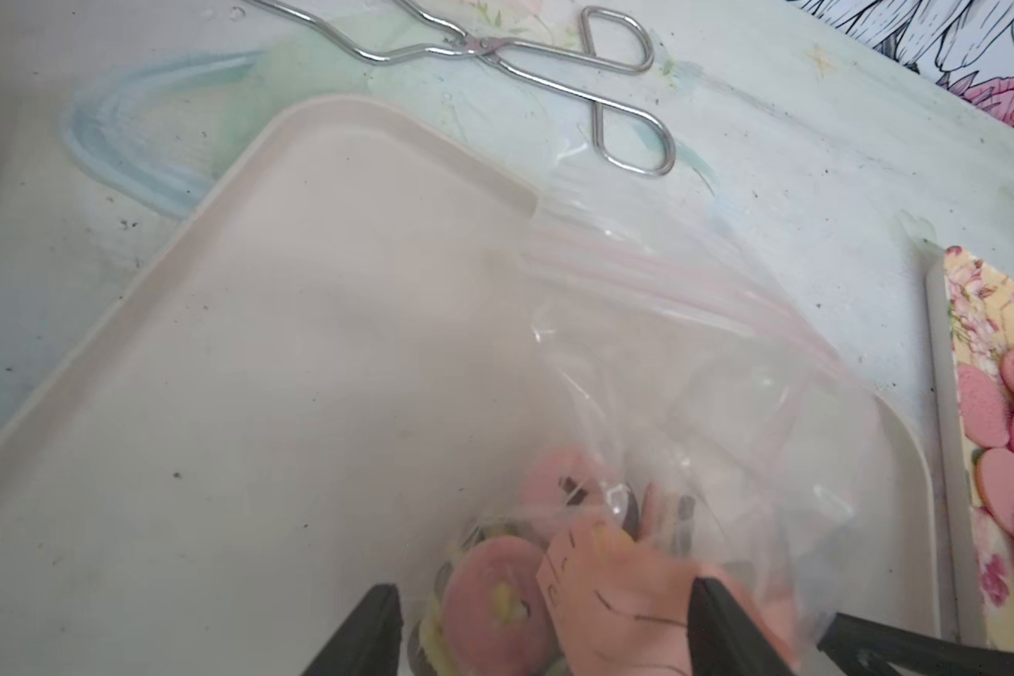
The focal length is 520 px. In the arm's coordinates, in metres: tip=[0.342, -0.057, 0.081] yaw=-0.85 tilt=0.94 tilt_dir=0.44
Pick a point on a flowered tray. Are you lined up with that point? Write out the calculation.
Flowered tray: pixel (990, 314)
Where the gripper would land if lowered straight down: (512, 605)
Error right in the picture ≈ 0.329 m
Error up in the picture ≈ 0.142 m
Picture right, in the arm's axes = (cos(yaw), sin(yaw)) = (cos(-0.85), sin(-0.85)) = (0.660, -0.751)
Picture up, in the arm's axes = (-sin(yaw), cos(yaw)) = (0.751, 0.660)
Move = error right * picture right + error up * picture up = 0.329 * (0.660, -0.751) + 0.142 * (0.751, 0.660) = (0.324, -0.153) m
New position = tip + move = (0.342, -0.057) + (0.324, -0.153) = (0.666, -0.210) m
Distance to move = sqrt(0.324^2 + (-0.153)^2) = 0.358 m
Lined up (within 0.02 m)? 0.358 >= 0.02, so no
